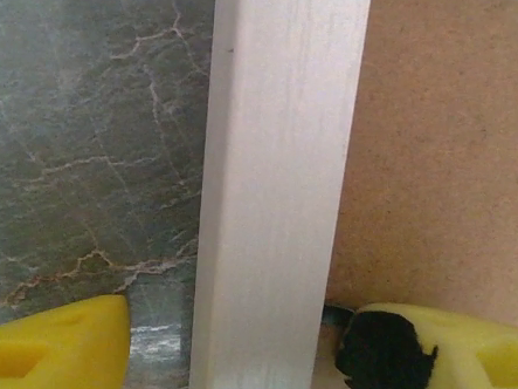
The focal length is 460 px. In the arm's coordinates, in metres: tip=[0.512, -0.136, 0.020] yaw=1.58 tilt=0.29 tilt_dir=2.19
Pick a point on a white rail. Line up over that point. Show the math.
White rail: at (281, 157)
Where the gripper would land: (251, 315)
Offset right in the image ≈ 0.000 m
Offset up in the image ≈ 0.039 m
Image right, in the arm's axes = (cos(yaw), sin(yaw)) = (cos(1.58), sin(1.58)) = (-0.009, 1.000)
Image up, in the arm's axes = (-sin(yaw), cos(yaw)) = (-1.000, -0.009)
Move = offset right × image right + offset up × image up = 0.000 × (-0.009, 1.000) + 0.039 × (-1.000, -0.009) = (-0.039, 0.000) m
Goal = tip + move = (0.512, -0.136) + (-0.039, 0.000) = (0.473, -0.136) m
Length of the move = √((-0.039)² + 0.000²) = 0.039 m
Lined up to begin with (within 0.02 m)? 0.039 ≥ 0.02, so no
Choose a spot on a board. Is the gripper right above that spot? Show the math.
Board: at (474, 157)
Where the gripper would land: (251, 315)
Offset right in the image ≈ 0.040 m
Offset up in the image ≈ 0.033 m
Image right, in the arm's axes = (cos(yaw), sin(yaw)) = (cos(1.58), sin(1.58)) = (-0.009, 1.000)
Image up, in the arm's axes = (-sin(yaw), cos(yaw)) = (-1.000, -0.009)
Move = offset right × image right + offset up × image up = 0.040 × (-0.009, 1.000) + 0.033 × (-1.000, -0.009) = (-0.033, 0.040) m
Goal = tip + move = (0.512, -0.136) + (-0.033, 0.040) = (0.479, -0.096) m
Length of the move = √((-0.033)² + 0.040²) = 0.052 m
Lined up (within 0.02 m)? 0.052 ≥ 0.02, so no
